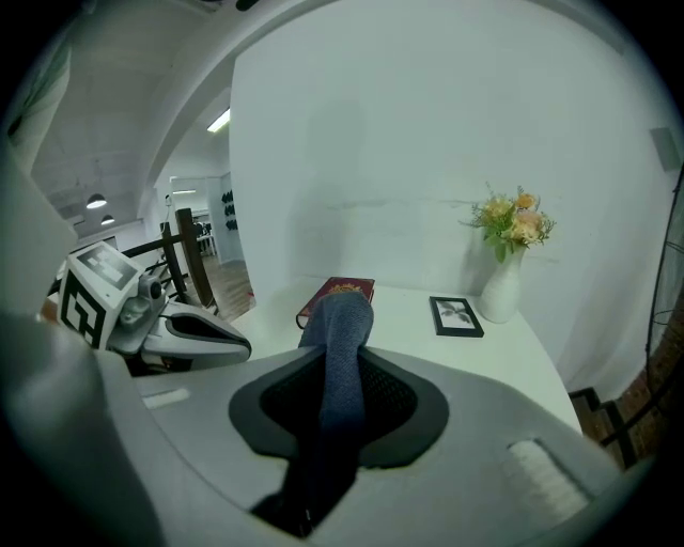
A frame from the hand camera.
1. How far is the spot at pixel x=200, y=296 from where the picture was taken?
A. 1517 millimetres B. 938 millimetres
A. 1517 millimetres
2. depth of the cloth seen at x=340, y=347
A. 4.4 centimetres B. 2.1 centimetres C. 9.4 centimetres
C. 9.4 centimetres
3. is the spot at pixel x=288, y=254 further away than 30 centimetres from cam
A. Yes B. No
A. Yes
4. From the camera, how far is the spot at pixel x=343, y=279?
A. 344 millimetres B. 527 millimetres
B. 527 millimetres
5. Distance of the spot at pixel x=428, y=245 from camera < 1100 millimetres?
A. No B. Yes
B. Yes
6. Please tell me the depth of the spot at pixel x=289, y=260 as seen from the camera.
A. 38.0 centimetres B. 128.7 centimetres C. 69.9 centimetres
C. 69.9 centimetres
